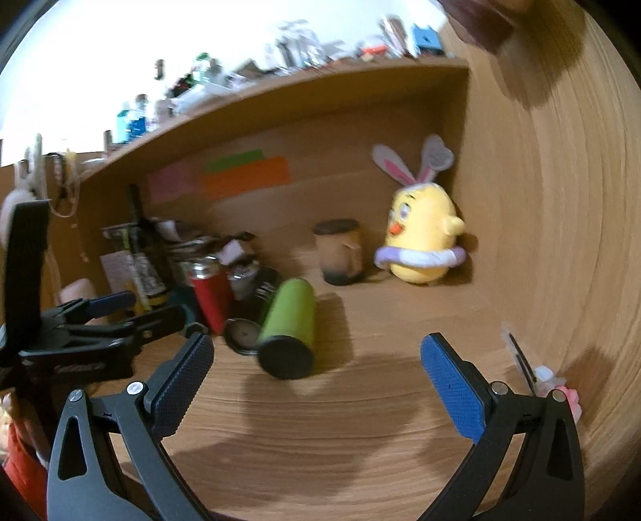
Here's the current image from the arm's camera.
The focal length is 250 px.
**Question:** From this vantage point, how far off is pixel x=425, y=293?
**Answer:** approximately 39.9 cm

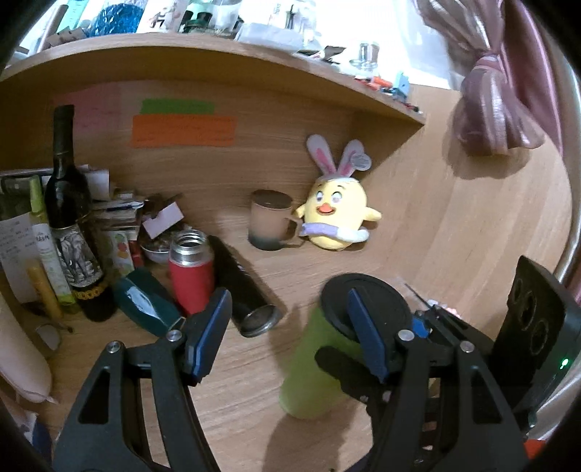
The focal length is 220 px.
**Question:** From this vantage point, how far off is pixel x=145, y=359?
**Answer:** approximately 6.2 cm

